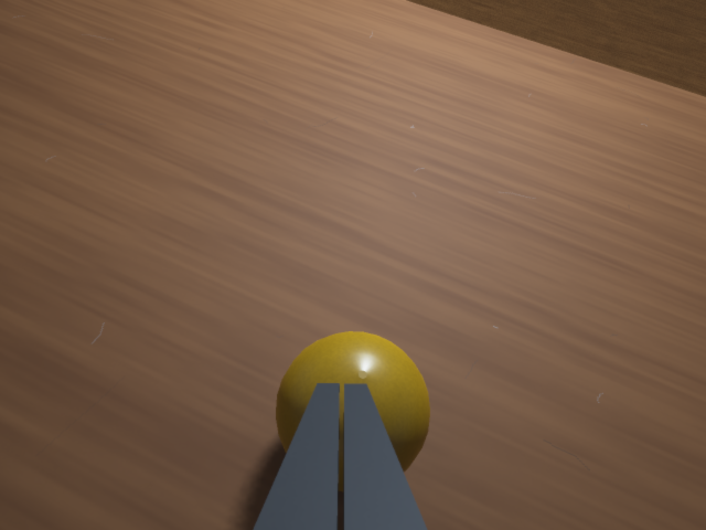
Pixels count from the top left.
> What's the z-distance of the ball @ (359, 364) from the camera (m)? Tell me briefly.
Approximately 0.129 meters.
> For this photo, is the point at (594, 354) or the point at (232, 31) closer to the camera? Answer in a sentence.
Pretty sure it's the point at (594, 354).
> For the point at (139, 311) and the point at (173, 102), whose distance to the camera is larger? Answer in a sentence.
The point at (173, 102) is more distant.
